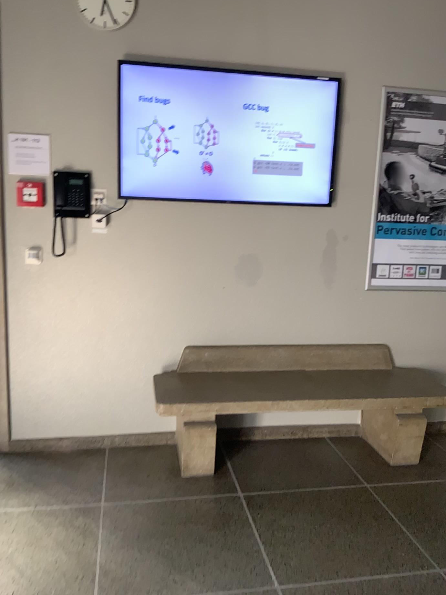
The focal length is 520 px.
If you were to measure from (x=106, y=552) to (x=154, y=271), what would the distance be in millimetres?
1502

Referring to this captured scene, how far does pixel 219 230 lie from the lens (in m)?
3.09

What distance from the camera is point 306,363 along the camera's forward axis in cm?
319

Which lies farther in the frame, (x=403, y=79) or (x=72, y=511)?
(x=403, y=79)

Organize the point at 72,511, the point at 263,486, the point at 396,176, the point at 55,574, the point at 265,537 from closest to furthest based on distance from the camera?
the point at 55,574 < the point at 265,537 < the point at 72,511 < the point at 263,486 < the point at 396,176

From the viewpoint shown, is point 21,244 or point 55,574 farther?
point 21,244

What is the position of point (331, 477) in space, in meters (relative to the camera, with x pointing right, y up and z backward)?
(0.59, -0.99, -2.86)

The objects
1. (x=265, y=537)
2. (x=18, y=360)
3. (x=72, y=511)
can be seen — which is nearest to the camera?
(x=265, y=537)

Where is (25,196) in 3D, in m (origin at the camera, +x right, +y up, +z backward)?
(-1.08, 0.55, -2.84)

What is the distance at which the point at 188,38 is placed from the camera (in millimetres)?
2873

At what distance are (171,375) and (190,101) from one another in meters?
1.54

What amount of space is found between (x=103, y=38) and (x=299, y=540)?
2.70 m

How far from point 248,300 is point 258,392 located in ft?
1.99

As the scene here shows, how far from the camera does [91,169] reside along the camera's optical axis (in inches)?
114

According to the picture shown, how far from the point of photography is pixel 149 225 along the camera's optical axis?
3.01 m

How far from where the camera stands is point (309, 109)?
3.01m

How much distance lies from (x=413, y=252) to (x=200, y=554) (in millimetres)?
2209

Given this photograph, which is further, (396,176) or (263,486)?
(396,176)

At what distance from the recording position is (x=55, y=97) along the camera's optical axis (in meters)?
2.80

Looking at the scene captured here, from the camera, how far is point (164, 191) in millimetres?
2922

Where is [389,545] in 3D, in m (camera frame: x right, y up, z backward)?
(0.73, -1.09, -2.30)

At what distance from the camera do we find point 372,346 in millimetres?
3336

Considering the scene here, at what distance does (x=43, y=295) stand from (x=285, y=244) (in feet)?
4.76
